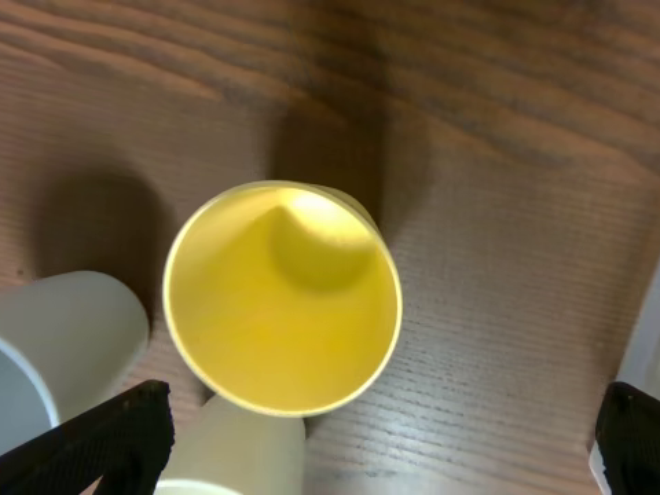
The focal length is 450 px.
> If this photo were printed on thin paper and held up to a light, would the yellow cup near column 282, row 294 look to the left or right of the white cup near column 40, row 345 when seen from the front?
Right.
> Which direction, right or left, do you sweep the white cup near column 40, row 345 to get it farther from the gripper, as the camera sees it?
Left.
